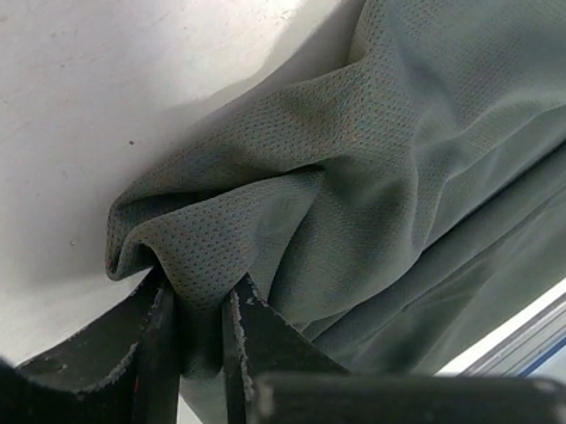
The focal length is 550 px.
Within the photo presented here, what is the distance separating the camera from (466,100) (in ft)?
0.537

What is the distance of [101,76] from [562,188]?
0.667 feet

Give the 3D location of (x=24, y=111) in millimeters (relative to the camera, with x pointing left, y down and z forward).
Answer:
(51, -20, 104)

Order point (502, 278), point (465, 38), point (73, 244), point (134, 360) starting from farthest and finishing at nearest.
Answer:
point (502, 278), point (465, 38), point (73, 244), point (134, 360)

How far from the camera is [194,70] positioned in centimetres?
12.0

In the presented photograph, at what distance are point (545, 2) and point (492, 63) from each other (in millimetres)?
23

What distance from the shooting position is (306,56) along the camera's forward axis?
13.6cm

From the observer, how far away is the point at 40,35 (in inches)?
3.81

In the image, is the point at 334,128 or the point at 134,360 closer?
the point at 134,360

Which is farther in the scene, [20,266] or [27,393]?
[20,266]

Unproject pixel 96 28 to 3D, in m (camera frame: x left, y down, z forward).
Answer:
(0.036, -0.035, 0.102)

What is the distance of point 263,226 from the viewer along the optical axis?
0.142 metres

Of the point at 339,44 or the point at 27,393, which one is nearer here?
the point at 27,393

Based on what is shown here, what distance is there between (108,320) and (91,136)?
43 mm

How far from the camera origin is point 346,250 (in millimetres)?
168

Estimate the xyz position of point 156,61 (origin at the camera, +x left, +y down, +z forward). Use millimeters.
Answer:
(27, -32, 113)

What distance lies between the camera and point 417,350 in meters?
0.263

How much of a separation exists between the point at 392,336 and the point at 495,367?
16.4 centimetres

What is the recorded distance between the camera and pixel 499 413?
0.034 metres

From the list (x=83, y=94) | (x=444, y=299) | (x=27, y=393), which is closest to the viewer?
(x=27, y=393)

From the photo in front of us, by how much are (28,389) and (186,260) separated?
8.6 centimetres

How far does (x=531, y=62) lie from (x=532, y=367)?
31.1 cm

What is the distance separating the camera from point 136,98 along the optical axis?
116 millimetres
